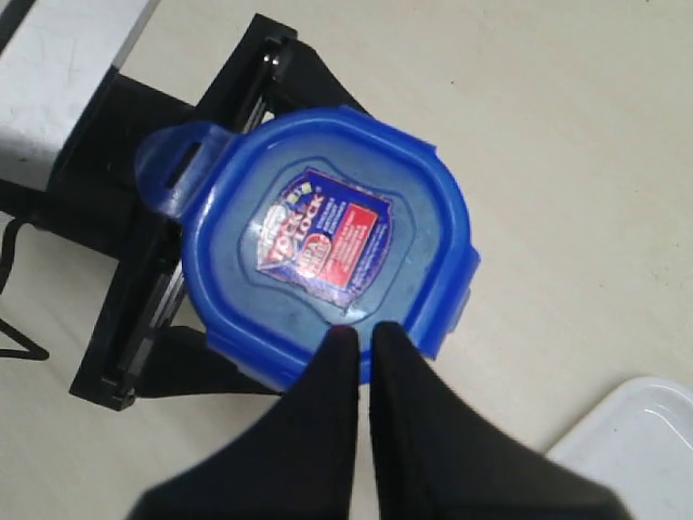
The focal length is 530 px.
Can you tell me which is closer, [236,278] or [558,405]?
[236,278]

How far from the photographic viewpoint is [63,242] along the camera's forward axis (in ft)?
1.122

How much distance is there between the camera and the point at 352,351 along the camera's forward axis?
0.329 feet

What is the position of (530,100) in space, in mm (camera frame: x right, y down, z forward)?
(128, -97, 372)

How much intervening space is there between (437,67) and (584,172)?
0.403 feet

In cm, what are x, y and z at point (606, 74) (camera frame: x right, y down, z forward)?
(18.4, -11.6, 37.8)

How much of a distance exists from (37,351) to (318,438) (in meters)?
0.311

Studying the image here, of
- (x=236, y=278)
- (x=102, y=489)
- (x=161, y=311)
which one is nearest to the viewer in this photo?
(x=236, y=278)

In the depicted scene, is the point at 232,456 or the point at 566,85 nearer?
the point at 232,456

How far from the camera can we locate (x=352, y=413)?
0.272 feet

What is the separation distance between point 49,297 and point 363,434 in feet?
0.682

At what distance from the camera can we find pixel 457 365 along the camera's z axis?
1.040ft

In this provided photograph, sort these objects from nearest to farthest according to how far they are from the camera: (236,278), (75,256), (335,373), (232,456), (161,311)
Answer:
(232,456), (335,373), (236,278), (161,311), (75,256)

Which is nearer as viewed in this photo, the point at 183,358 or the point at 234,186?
the point at 234,186

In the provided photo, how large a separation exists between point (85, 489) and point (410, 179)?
10.80 inches

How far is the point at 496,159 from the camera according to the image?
358 mm

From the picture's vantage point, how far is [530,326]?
1.062 feet

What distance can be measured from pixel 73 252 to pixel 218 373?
212 mm

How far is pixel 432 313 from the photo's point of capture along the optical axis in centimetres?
13.1

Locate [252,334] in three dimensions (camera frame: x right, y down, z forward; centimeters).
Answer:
(-2.2, 2.2, 12.5)

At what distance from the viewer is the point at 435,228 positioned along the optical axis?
13.5cm

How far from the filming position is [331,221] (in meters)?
0.134
